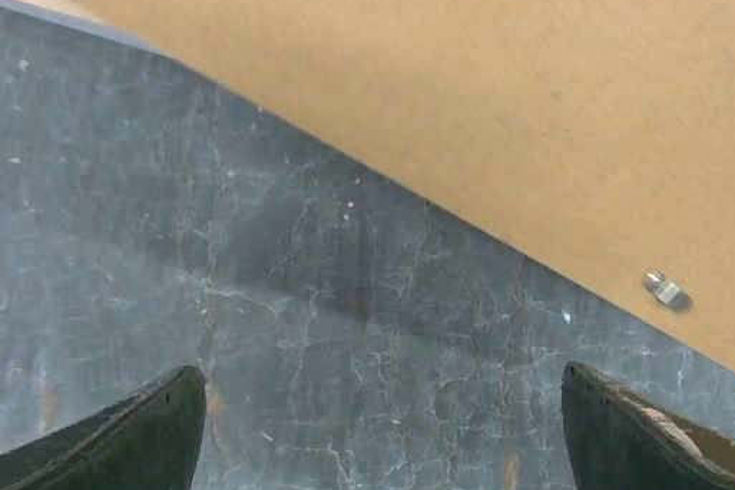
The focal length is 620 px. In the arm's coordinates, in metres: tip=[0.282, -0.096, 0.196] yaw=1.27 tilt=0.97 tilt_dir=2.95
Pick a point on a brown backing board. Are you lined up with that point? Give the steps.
Brown backing board: pixel (688, 118)
Spot straight below the gripper: (438, 364)
Gap right in the picture ~ 0.090 m
Gap up in the picture ~ 0.080 m
Picture right, in the arm's axes = (cos(yaw), sin(yaw)) = (cos(1.27), sin(1.27)) = (0.296, 0.955)
Picture up, in the arm's axes = (-sin(yaw), cos(yaw)) = (-0.955, 0.296)
Move = gap right * picture right + gap up * picture up = 0.090 * (0.296, 0.955) + 0.080 * (-0.955, 0.296) = (-0.050, 0.110) m
New position = tip + move = (0.282, -0.096) + (-0.050, 0.110) = (0.232, 0.014) m
Length of the move = sqrt((-0.050)**2 + 0.110**2) = 0.121 m
Lined up (within 0.02 m)? 0.121 >= 0.02, so no
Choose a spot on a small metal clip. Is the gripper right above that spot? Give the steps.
Small metal clip: pixel (675, 300)
Spot straight below the gripper: (438, 364)
Gap right in the picture ~ 0.092 m
Gap up in the picture ~ 0.024 m
Picture right, in the arm's axes = (cos(yaw), sin(yaw)) = (cos(1.27), sin(1.27)) = (0.296, 0.955)
Picture up, in the arm's axes = (-sin(yaw), cos(yaw)) = (-0.955, 0.296)
Move = gap right * picture right + gap up * picture up = 0.092 * (0.296, 0.955) + 0.024 * (-0.955, 0.296) = (0.004, 0.095) m
New position = tip + move = (0.282, -0.096) + (0.004, 0.095) = (0.286, -0.001) m
Length of the move = sqrt(0.004**2 + 0.095**2) = 0.095 m
Lined up (within 0.02 m)? 0.095 >= 0.02, so no
